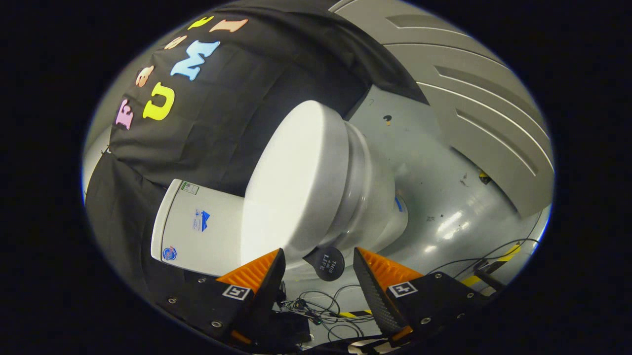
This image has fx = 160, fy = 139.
point (197, 179) depth estimate (centimetres) = 95.7
point (368, 119) depth estimate (centimetres) = 80.3
camera range gap point (225, 114) over point (233, 246) (centimetres) = 40.1
point (209, 124) observed depth (centimetres) = 80.1
nearer of point (196, 179) and point (233, 107) = point (233, 107)
